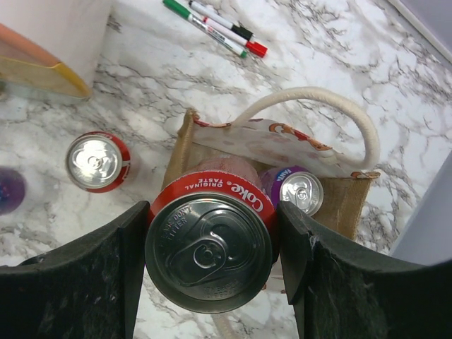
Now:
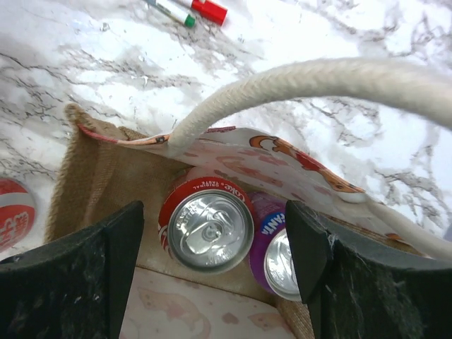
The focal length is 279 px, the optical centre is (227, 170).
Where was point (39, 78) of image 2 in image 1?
[149, 83]
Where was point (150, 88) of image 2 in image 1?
[216, 94]
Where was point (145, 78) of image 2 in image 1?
[213, 87]
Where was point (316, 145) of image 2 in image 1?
[321, 139]
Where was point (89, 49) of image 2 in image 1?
[180, 68]
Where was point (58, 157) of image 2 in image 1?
[155, 133]
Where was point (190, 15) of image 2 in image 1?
[244, 50]
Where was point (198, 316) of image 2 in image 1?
hidden
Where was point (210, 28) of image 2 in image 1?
[255, 59]
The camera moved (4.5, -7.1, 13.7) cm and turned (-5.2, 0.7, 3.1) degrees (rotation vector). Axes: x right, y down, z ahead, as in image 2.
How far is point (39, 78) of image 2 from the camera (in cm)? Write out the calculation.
In image 1: (149, 83)
Lens distortion: small
Corrected for the turn = (149, 83) rotated by (5.2, -0.7, -3.1) degrees = (137, 59)
Parallax in x = 137 - 39 = 98 px
Pixels from centre = 137 - 227 = -90 px
Depth = (focal length * move right - pixels from centre * move ahead) / parallax = (279 * 4.5 - (-90) * 13.7) / 98 = (1255.5 - (-1233)) / 98 = 2488.5 / 98 = 25.4 cm
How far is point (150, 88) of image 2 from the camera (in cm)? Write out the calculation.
In image 1: (216, 94)
Lens distortion: small
Corrected for the turn = (216, 94) rotated by (5.2, -0.7, -3.1) degrees = (207, 67)
Parallax in x = 207 - 150 = 57 px
Pixels from centre = 207 - 227 = -20 px
Depth = (focal length * move right - pixels from centre * move ahead) / parallax = (279 * 4.5 - (-20) * 13.7) / 57 = (1255.5 - (-274)) / 57 = 1529.5 / 57 = 26.8 cm
